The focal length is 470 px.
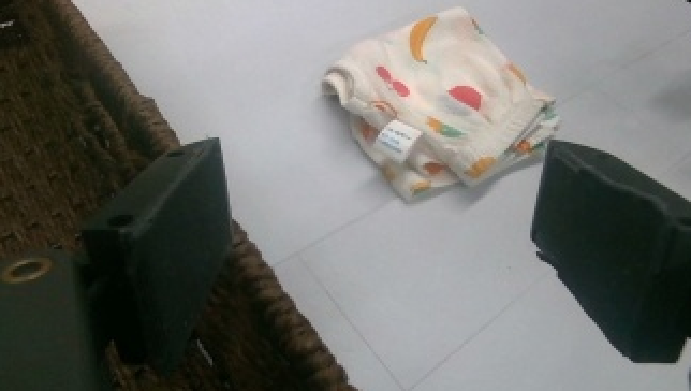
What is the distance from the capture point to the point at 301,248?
0.853 feet

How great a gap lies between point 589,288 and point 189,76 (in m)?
0.31

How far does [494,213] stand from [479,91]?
0.339 ft

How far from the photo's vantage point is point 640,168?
13.52 inches

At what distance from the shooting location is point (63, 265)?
0.07m

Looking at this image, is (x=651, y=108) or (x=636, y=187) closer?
(x=636, y=187)

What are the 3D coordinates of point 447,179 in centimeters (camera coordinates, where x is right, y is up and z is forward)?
(6.5, 1.0, 29.8)

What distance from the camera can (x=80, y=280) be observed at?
72mm

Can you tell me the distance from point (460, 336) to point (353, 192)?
10.6 centimetres

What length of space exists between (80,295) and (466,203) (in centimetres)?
25.7

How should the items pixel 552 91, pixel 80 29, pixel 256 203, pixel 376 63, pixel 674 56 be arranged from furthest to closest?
pixel 674 56
pixel 552 91
pixel 376 63
pixel 256 203
pixel 80 29

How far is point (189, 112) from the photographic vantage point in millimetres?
313

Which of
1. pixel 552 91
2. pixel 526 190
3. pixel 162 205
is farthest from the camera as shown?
pixel 552 91

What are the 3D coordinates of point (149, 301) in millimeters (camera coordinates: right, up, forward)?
(-32, -18, 76)

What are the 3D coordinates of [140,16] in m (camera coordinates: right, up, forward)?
(-0.161, 0.141, 0.372)

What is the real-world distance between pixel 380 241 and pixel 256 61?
0.18 meters

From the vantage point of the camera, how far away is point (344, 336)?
232 millimetres

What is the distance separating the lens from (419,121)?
0.956 ft

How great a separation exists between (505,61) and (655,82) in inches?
6.33

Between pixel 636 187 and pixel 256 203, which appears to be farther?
pixel 256 203

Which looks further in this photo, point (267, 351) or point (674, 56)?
point (674, 56)

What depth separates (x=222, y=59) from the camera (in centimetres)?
35.2

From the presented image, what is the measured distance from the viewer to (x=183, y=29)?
0.37 meters
